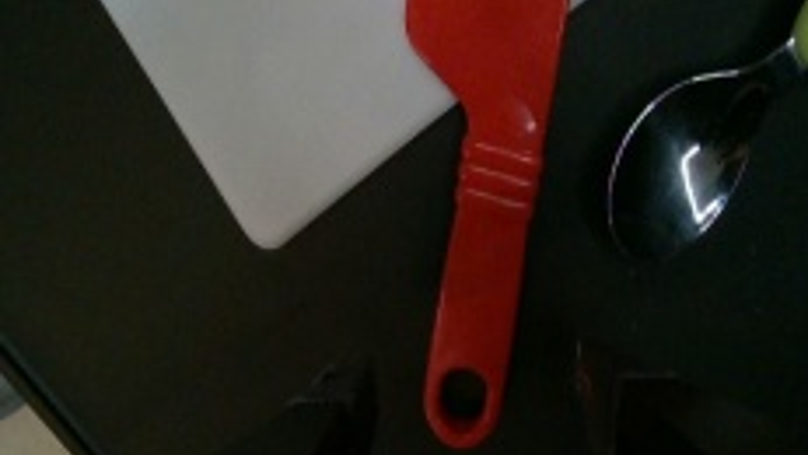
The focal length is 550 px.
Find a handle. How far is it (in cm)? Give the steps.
Position in the image: (494, 187)
Opposite edges: (444, 289), (516, 301)
Apparent span = √((516 − 444)² + (301 − 289)²) = 73 px
True span ≈ 2.0 cm
Depth = focal length × true span ÷ apparent span = 550 × 2.0 ÷ 73 = 15.1 cm
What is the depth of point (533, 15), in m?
0.13
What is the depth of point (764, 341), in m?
0.16
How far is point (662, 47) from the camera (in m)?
0.13
